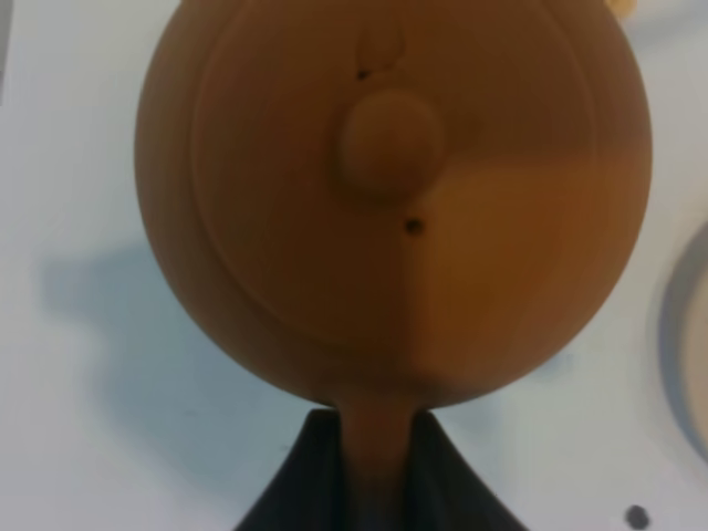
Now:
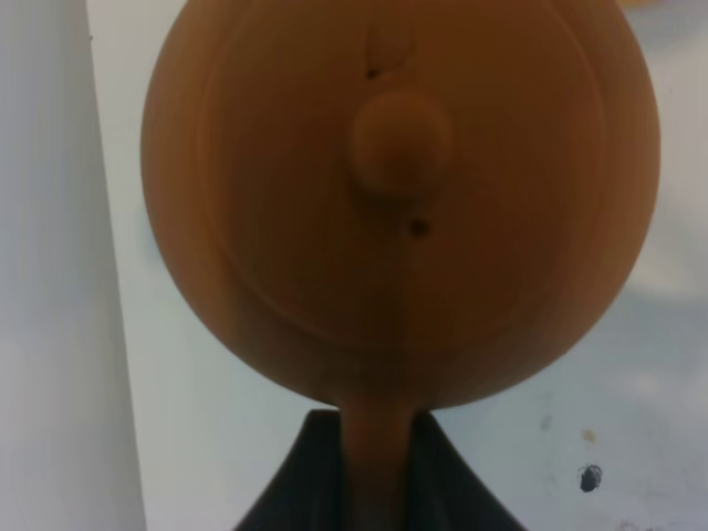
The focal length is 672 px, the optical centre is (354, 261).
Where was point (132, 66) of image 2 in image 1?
[53, 26]
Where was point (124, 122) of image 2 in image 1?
[30, 75]
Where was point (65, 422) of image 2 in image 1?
out of view
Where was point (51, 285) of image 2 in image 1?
out of view
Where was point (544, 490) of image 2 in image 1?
hidden
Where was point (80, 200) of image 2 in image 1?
out of view
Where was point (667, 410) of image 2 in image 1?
[481, 409]
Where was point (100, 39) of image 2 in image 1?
out of view
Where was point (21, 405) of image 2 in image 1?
out of view
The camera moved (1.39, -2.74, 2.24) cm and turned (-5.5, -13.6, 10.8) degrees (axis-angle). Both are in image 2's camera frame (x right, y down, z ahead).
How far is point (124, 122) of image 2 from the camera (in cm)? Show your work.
Match in image 1: (30, 75)
Lens distortion: small
Without the rotation = (30, 75) rotated by (5.5, 13.6, -10.8) degrees = (171, 70)
Shift in y = 70 − 122 = -52 px
Pixels from centre = 70 − 261 = -191 px
Depth = (focal length × move down − pixels from centre × move ahead) / shift = (672 × (-2.74) − (-191) × 2.24) / (-52) = (-1841.28 − (-427.84)) / (-52) = -1413.44 / (-52) = 27.2 cm
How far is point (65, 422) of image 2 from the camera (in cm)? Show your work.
Match in image 1: out of view, so can't triangulate
Estimated depth ≈ 33.1 cm
